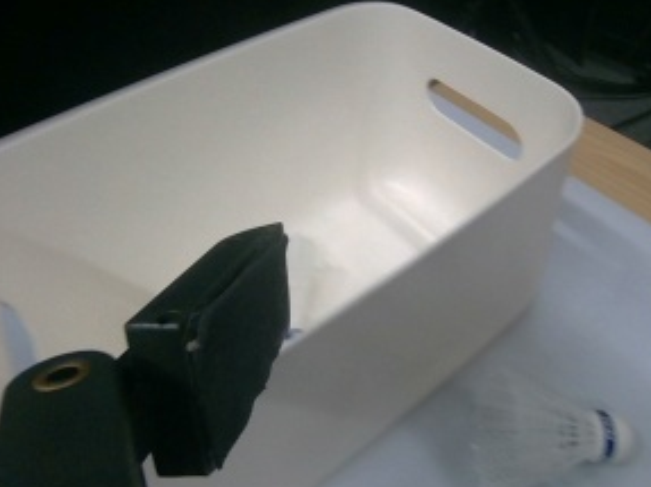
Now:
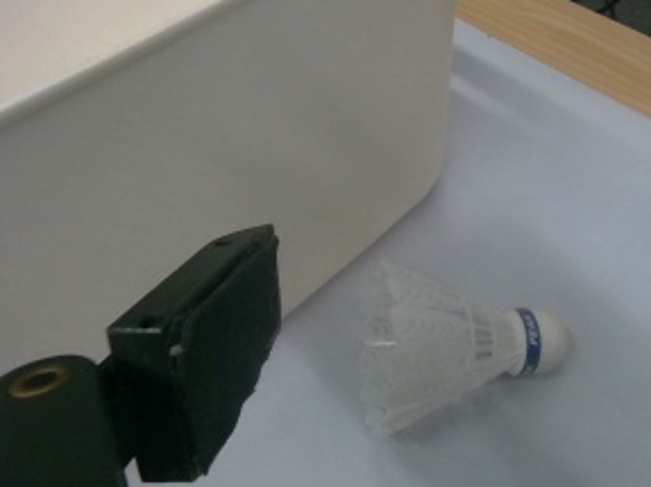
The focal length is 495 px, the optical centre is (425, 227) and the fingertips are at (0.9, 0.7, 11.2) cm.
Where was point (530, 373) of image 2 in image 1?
[606, 461]
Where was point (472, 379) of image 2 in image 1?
[562, 462]
